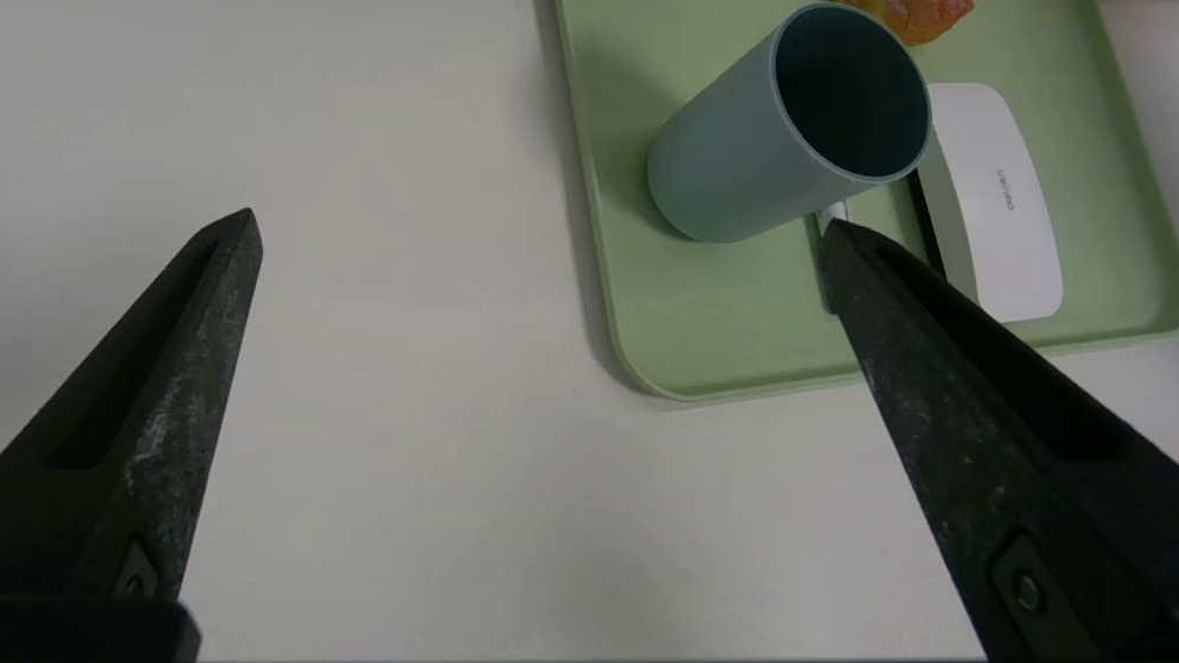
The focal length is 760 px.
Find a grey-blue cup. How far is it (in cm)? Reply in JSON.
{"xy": [778, 136], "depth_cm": 26.6}
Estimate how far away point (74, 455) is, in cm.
7.4
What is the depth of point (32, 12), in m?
0.301
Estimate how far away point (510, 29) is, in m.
0.363
